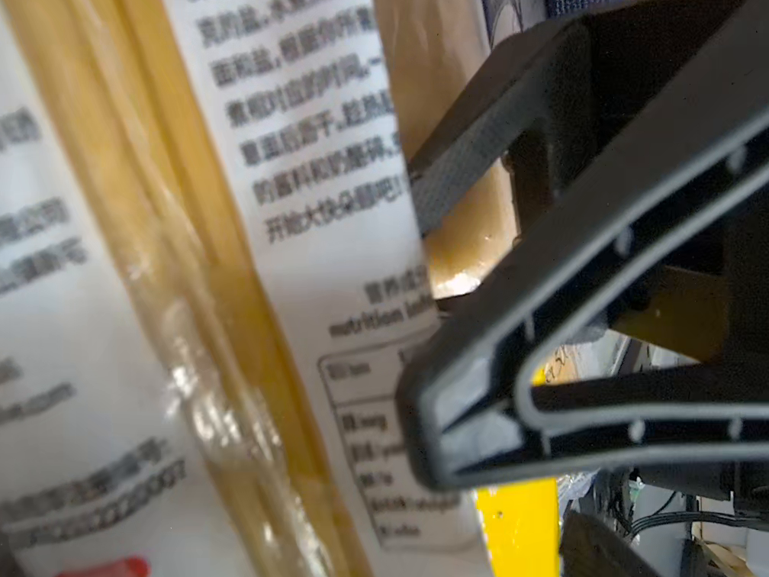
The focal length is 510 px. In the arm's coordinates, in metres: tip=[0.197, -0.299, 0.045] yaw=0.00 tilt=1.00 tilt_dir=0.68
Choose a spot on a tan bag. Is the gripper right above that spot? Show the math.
Tan bag: pixel (423, 14)
Where the gripper would land: (343, 557)
Offset right in the image ≈ 0.030 m
Offset up in the image ≈ 0.111 m
Image right, in the arm's axes = (cos(yaw), sin(yaw)) = (cos(0.00), sin(0.00)) = (1.000, 0.000)
Image up, in the arm's axes = (-sin(yaw), cos(yaw)) = (0.000, 1.000)
Move = offset right × image right + offset up × image up = 0.030 × (1.000, 0.000) + 0.111 × (0.000, 1.000) = (0.030, 0.111) m
New position = tip + move = (0.197, -0.299) + (0.030, 0.111) = (0.227, -0.188) m
Distance to move = √(0.030² + 0.111²) = 0.115 m
Lined up (within 0.02 m)? 0.115 ≥ 0.02, so no
